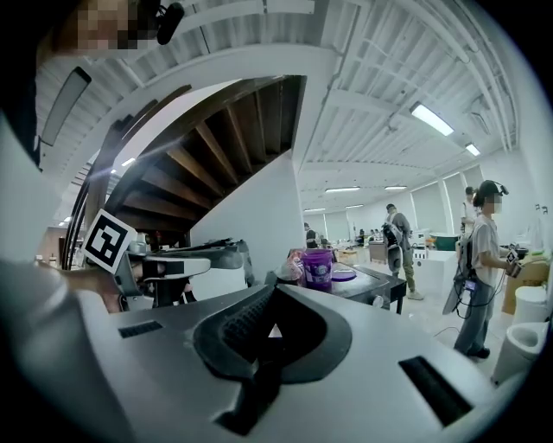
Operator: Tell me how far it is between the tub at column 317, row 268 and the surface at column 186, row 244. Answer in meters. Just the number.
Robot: 2.068
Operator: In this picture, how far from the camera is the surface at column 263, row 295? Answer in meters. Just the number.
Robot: 0.092
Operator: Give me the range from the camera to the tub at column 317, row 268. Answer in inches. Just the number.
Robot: 23.2
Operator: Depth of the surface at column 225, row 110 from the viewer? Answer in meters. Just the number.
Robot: 0.803
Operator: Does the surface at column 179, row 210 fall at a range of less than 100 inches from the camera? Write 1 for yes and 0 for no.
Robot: 1
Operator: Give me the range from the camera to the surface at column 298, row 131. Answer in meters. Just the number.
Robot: 1.460
